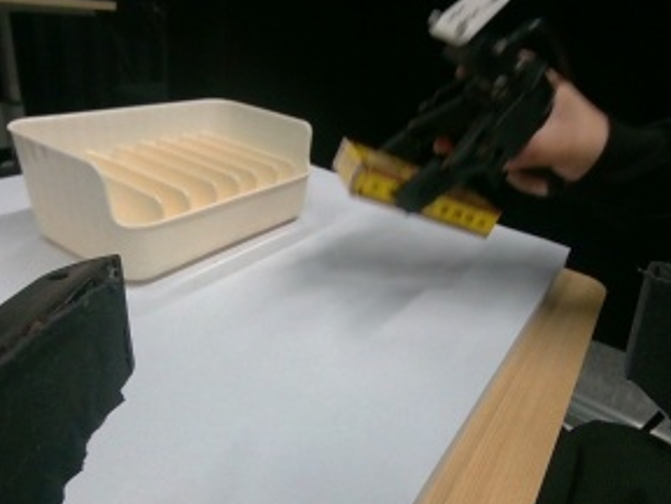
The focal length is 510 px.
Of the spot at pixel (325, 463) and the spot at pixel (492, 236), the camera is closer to the spot at pixel (325, 463).
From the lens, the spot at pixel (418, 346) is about 352 millimeters away.
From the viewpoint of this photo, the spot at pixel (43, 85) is 2189 millimeters away.
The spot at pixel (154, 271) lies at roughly 371 millimeters from the camera.
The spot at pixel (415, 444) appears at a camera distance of 270 millimeters.
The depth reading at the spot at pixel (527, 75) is 344 millimeters.
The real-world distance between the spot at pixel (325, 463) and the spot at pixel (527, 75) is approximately 278 millimeters.
